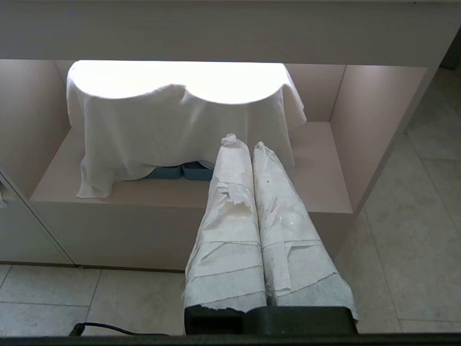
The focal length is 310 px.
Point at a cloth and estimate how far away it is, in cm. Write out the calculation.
Position in the image: (154, 109)
Edges: (83, 129), (302, 105)
Apparent size = sqrt((302 - 83)^2 + (129 - 105)^2) = 220 px
Physical size ≈ 51.4 cm
Distance = focal length * physical size / apparent size = 310 * 51.4 / 220 = 72.4 cm
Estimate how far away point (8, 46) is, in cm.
47.2
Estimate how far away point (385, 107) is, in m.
0.598
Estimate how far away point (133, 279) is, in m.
1.074
